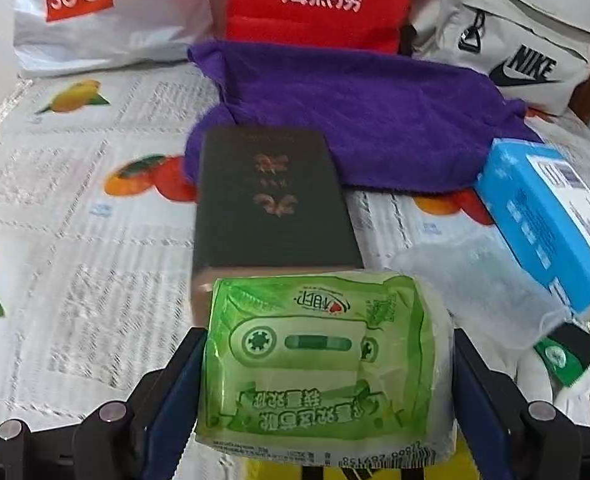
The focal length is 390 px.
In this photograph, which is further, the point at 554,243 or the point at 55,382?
the point at 554,243

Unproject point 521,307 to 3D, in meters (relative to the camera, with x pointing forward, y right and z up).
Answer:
(0.210, 0.142, -0.043)

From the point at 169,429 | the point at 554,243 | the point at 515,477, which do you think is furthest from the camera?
the point at 554,243

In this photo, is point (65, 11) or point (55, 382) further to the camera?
point (65, 11)

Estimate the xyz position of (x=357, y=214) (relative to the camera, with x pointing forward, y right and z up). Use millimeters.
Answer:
(283, 46, 19)

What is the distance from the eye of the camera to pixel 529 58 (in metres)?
0.433

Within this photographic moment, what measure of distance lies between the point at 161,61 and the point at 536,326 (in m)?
0.461

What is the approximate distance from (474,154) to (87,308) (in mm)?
311

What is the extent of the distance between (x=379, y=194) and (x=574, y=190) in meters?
0.167

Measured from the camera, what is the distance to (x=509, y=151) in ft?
0.889

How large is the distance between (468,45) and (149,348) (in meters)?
0.508

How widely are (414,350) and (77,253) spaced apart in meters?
0.216

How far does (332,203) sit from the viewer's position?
0.638ft

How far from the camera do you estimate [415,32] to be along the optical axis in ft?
1.501

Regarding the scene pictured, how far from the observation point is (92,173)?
273 mm

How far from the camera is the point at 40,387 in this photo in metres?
0.162

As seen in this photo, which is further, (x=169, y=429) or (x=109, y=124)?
(x=109, y=124)

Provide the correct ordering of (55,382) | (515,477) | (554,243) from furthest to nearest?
(554,243)
(55,382)
(515,477)

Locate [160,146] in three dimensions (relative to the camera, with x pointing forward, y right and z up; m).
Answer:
(0.303, -0.114, 0.077)

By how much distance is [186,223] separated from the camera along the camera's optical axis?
253mm

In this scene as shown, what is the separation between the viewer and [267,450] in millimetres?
87

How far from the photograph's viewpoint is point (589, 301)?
0.643ft

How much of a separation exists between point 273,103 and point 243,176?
0.635 feet
